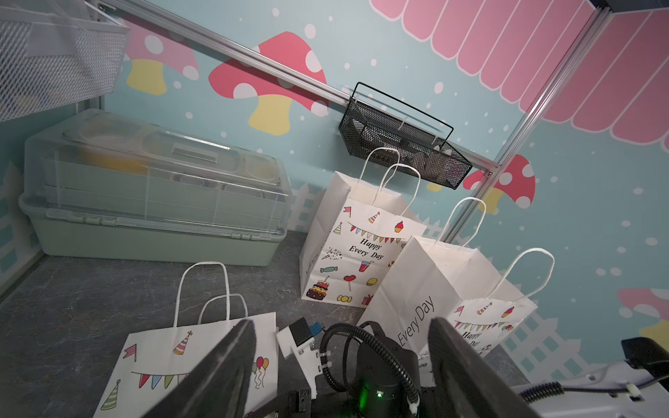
### Please say if the bag at 154,373 is on the left or right of the tool.
[A] left [B] right
[A] left

### From the hand camera, give the bag at 154,373's vertical offset from the gripper centerline.
[A] up: 10.8 inches [B] down: 10.8 inches
[B] down: 10.8 inches

### Tell me how far into the scene the bag at 154,373 sits, measured from the camera.
[A] 7.8 inches [B] 13.4 inches
[B] 13.4 inches

